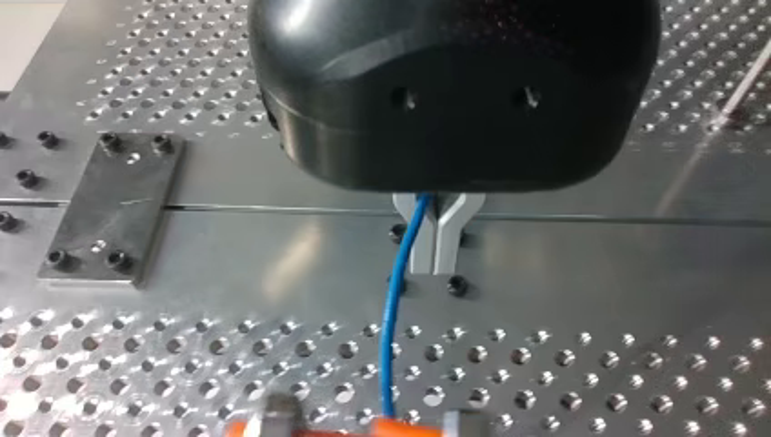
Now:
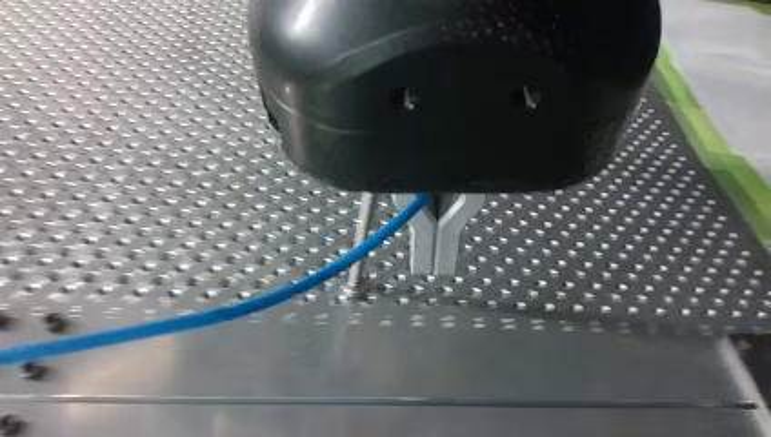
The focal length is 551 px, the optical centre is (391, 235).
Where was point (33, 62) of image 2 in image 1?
out of view
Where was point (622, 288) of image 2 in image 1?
out of view
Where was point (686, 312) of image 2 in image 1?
out of view
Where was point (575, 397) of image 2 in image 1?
out of view
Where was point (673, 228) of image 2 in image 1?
out of view
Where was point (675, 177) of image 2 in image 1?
out of view
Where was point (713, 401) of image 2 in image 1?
out of view
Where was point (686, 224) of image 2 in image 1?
out of view
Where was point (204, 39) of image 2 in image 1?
out of view
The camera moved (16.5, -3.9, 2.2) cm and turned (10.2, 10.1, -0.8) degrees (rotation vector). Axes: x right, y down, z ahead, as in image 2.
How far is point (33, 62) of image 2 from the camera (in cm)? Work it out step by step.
Same point in image 1: out of view, so can't triangulate
Estimated depth ≈ 48.1 cm
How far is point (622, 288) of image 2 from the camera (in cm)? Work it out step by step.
Same point in image 1: out of view, so can't triangulate
Estimated depth ≈ 39.4 cm
